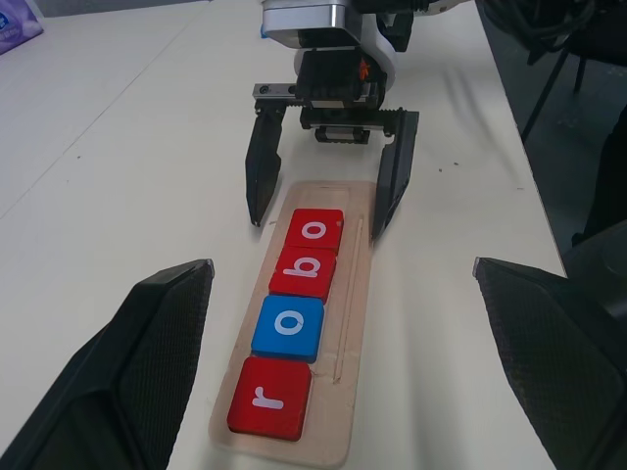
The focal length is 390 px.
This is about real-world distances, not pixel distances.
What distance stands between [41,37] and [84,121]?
41.1 centimetres

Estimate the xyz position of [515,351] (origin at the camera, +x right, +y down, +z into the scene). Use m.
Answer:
(0.046, 0.025, 0.085)

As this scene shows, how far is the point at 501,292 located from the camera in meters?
0.090

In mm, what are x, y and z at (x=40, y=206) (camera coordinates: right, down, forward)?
(-217, -27, 301)

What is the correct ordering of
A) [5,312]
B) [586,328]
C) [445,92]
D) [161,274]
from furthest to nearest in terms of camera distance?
[445,92]
[5,312]
[161,274]
[586,328]

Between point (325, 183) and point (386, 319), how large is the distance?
10.2 centimetres

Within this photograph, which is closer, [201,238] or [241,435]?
[241,435]

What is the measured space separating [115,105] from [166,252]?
0.253m

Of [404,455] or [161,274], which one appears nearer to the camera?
[161,274]

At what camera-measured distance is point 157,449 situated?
0.068 m

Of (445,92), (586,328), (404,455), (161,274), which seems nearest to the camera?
(586,328)

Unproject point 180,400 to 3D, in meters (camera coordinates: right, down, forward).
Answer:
(-0.028, 0.034, 0.080)

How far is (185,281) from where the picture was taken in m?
0.086

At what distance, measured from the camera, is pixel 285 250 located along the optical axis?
0.652 ft

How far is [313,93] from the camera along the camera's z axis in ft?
0.688

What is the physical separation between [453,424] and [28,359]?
0.220 meters

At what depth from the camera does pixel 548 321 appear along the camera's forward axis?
0.074 meters

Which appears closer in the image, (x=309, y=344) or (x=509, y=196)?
(x=309, y=344)

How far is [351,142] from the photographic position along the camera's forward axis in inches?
10.13

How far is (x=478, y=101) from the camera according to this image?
31.2 cm

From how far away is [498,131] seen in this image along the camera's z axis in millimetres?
280

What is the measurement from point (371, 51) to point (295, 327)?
0.491ft

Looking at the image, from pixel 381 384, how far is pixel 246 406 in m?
0.060
